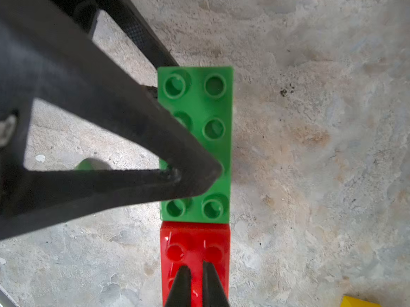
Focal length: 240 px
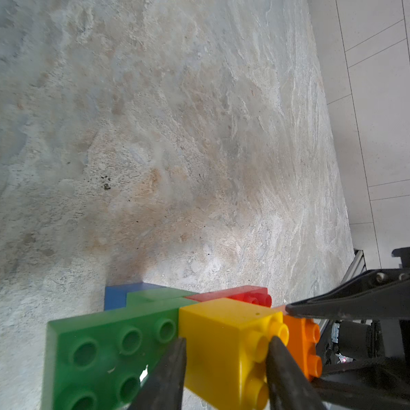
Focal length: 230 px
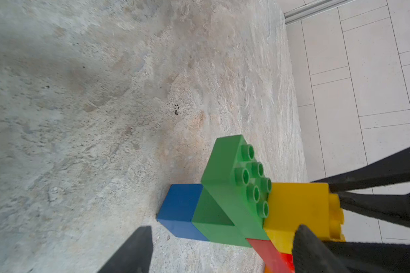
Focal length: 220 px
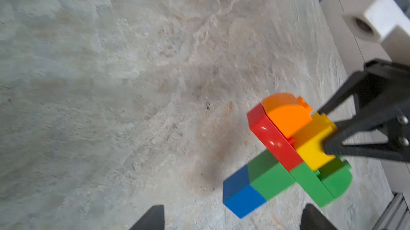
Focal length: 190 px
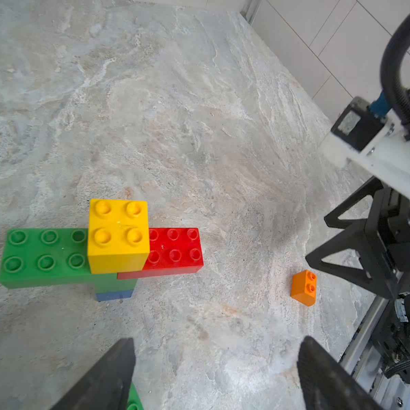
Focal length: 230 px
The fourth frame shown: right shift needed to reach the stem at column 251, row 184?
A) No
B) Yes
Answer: B
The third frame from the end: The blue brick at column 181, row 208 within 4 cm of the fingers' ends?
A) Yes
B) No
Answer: B
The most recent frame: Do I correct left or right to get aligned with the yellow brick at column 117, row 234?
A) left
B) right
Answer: A
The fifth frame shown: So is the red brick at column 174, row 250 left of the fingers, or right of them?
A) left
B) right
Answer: A
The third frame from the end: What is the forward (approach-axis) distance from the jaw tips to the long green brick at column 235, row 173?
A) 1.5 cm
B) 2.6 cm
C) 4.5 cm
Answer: B
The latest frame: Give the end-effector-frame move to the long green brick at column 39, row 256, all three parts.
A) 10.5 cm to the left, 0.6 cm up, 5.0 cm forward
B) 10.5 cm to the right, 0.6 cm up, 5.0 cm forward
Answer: A
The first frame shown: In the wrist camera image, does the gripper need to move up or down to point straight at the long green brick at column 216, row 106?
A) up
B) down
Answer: A
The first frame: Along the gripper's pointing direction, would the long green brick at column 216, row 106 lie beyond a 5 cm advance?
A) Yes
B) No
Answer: B
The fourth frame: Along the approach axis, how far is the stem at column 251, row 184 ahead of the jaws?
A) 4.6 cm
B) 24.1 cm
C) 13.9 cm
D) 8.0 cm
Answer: D
